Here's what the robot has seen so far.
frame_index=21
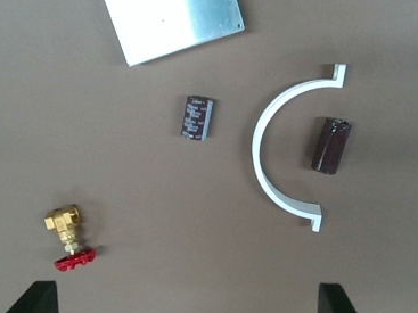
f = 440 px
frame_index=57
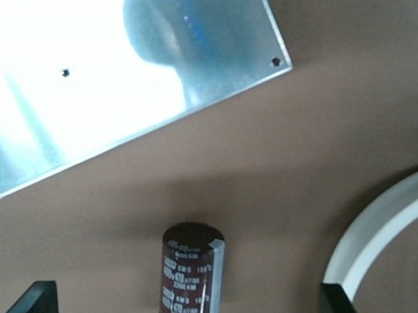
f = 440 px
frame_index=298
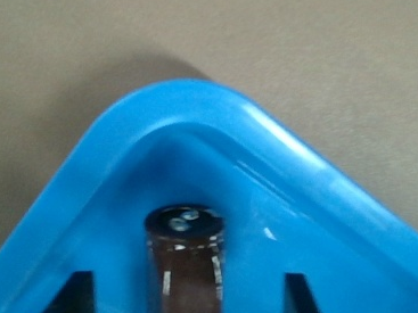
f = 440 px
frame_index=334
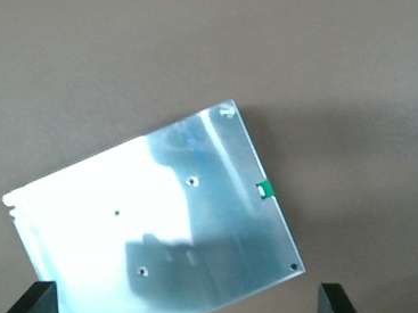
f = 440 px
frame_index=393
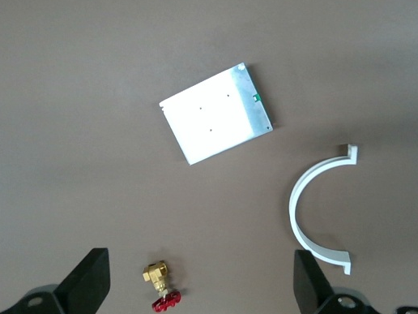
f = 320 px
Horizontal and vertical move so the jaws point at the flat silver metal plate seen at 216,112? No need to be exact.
It needs 0 cm to the right and 9 cm up.

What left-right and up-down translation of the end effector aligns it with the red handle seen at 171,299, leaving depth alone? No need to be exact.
Jog 7 cm to the left and 23 cm down.

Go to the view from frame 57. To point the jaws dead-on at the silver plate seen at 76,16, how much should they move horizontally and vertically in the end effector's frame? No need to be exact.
It needs 4 cm to the left and 11 cm up.

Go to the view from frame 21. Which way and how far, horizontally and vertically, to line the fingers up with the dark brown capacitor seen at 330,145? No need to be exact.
Roughly 14 cm to the right and 3 cm up.

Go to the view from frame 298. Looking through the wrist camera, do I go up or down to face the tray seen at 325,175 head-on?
Up.

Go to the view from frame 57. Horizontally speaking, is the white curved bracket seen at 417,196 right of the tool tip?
yes

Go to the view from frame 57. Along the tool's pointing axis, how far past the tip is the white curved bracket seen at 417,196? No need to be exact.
4 cm in the pointing direction.

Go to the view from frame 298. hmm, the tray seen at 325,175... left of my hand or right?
Right!

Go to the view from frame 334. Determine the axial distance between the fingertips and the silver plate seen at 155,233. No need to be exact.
7 cm forward.

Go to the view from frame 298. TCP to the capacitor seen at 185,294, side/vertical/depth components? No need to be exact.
0 cm to the left, 1 cm up and 1 cm back to reach the capacitor seen at 185,294.

